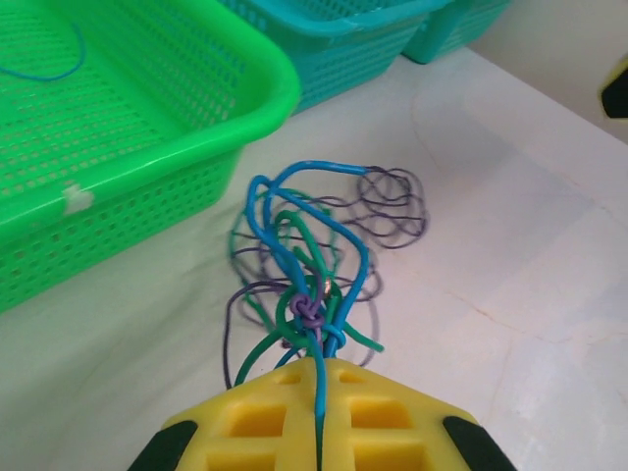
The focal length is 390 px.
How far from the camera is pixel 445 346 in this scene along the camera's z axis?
249 millimetres

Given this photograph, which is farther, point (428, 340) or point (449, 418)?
point (428, 340)

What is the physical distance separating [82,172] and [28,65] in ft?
0.815

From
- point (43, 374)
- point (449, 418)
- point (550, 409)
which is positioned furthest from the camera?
point (550, 409)

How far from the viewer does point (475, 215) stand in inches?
13.43

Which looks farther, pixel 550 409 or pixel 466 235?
pixel 466 235

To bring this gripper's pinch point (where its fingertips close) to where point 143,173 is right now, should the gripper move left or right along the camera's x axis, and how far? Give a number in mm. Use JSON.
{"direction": "left", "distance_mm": 69}

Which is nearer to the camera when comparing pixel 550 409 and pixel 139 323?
pixel 139 323

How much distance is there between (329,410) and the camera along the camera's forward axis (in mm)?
67

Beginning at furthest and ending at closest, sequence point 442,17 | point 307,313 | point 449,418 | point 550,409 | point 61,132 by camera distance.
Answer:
point 442,17
point 61,132
point 550,409
point 307,313
point 449,418

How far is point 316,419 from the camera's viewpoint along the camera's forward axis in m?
0.065

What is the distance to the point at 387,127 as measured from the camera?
1.291 feet

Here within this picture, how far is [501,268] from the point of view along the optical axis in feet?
1.010

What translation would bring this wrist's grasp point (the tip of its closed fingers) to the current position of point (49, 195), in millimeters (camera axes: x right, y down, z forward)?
(-91, -48, 36)

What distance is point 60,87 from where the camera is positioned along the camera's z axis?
0.984 feet

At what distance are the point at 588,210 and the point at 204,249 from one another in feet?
1.253

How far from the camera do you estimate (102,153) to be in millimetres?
269

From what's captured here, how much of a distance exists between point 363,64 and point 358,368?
354 millimetres

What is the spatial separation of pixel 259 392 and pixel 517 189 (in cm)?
38.3

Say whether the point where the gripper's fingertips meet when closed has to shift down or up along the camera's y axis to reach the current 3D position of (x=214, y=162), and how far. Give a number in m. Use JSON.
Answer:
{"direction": "up", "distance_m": 0.074}

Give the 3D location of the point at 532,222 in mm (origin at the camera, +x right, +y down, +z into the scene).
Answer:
(203, -12, 356)

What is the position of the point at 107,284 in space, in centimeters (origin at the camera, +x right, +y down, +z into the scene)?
(-11.7, 2.8, 21.7)

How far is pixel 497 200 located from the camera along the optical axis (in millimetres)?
363

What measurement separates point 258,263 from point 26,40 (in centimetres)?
28.6

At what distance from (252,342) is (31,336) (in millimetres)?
110

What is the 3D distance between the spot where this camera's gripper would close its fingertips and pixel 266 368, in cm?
12.7

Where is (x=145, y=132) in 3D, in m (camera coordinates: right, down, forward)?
(-0.130, -0.078, 0.295)
